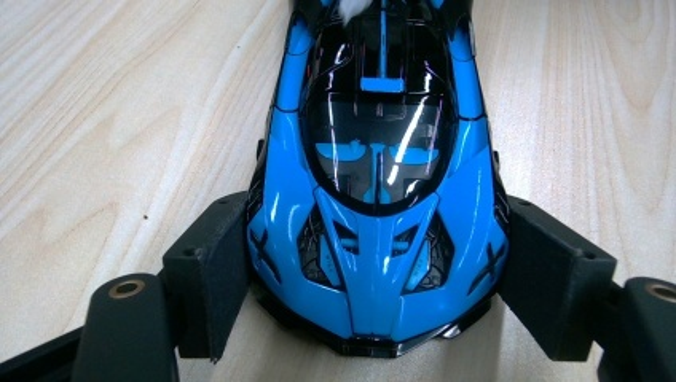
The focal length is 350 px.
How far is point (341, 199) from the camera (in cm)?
7.7
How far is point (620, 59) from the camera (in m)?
0.140
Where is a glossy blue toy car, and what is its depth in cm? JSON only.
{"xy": [378, 210], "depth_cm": 7.6}
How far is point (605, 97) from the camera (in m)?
0.132
